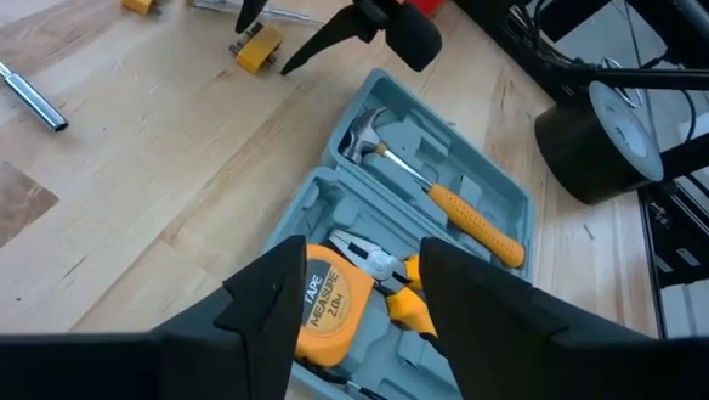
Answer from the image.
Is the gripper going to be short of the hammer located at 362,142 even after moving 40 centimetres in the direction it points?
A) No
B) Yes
A) No
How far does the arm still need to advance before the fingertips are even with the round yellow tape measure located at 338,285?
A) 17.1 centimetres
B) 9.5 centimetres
B) 9.5 centimetres
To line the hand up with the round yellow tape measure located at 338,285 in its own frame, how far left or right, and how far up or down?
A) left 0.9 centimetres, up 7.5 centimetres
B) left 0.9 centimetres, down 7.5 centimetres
B) left 0.9 centimetres, down 7.5 centimetres
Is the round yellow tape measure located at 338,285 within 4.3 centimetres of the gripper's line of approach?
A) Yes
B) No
B) No
